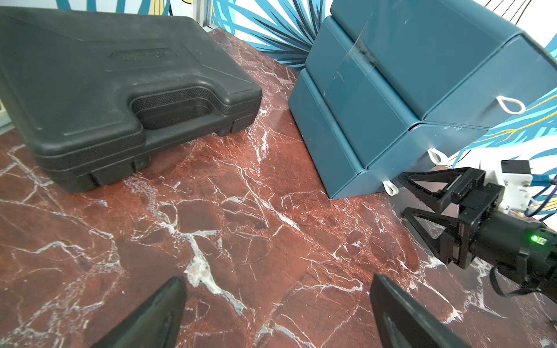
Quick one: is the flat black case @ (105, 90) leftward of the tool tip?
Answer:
yes
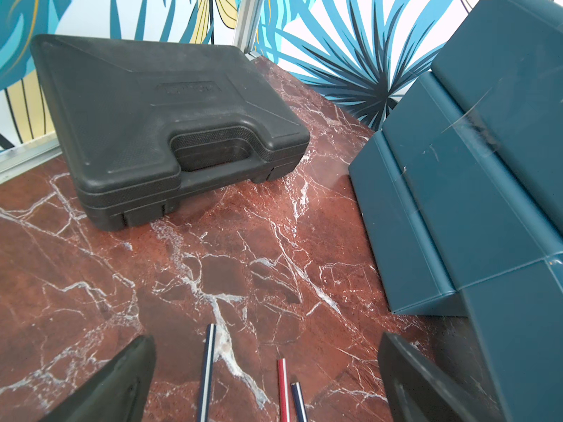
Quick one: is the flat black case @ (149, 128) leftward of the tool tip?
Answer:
yes
